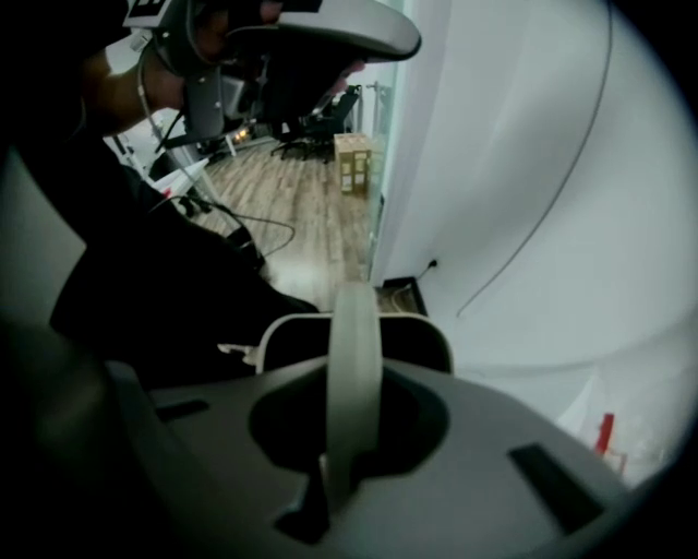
please estimate depth for point column 242, row 135
Give it in meters. A rough figure will do. Answer in a sentence.

It's roughly 2.67 meters from the lens.

distance camera point column 242, row 166
Give it in meters. A rough figure will do. Tell me briefly.

Close to 2.15 meters.

Is point column 460, row 194 less than 0.3 meters away from where the picture was taken?

no

What distance separates point column 277, row 137 from the camera? Give it in meters. A rough figure will do. Answer in a sentence.

Its depth is about 1.82 meters.

